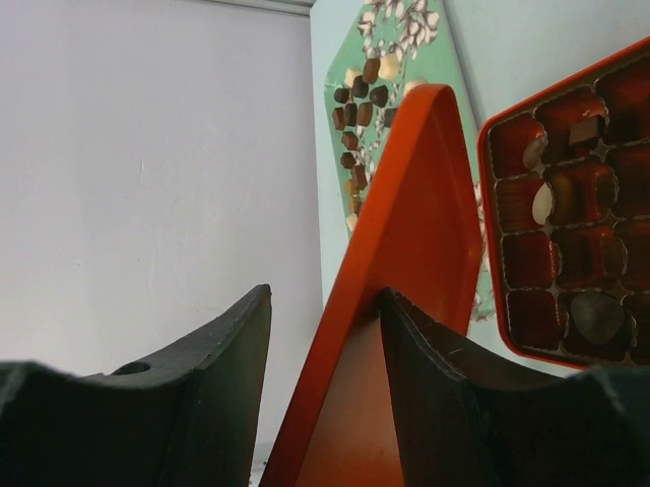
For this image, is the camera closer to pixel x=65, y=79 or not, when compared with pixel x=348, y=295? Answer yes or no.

no

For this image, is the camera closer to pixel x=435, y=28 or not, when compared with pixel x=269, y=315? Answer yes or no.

no

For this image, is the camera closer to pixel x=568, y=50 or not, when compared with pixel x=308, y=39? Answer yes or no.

yes

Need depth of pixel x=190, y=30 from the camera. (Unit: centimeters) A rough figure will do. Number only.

74

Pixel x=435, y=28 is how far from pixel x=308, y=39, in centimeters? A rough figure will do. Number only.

47

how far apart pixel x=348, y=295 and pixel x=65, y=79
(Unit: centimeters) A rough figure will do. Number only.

76

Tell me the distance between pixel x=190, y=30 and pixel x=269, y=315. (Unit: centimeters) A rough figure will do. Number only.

78

